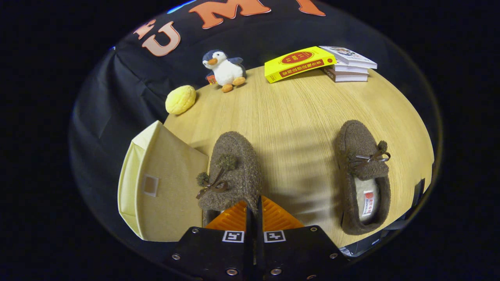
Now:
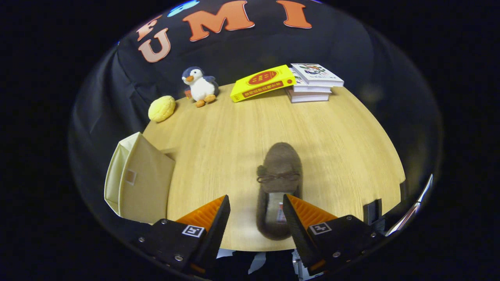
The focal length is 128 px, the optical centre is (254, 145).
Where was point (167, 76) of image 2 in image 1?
[181, 68]
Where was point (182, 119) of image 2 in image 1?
[208, 107]
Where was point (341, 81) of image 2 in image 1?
[375, 63]
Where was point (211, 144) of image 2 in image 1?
[256, 129]
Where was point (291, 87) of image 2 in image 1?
[331, 67]
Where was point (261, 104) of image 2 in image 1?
[303, 84]
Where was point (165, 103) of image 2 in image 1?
[184, 92]
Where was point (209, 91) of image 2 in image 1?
[237, 73]
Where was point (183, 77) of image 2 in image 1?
[204, 61]
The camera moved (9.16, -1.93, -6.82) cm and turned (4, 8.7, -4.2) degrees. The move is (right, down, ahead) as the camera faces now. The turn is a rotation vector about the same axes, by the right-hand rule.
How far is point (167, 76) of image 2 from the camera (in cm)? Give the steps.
Same point in image 1: (181, 68)
Lens distortion: too large to triangulate
Depth by eye ≈ 62.6 cm
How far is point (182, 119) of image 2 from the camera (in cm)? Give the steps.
Same point in image 1: (208, 107)
Lens distortion: too large to triangulate
Depth by eye ≈ 50.7 cm
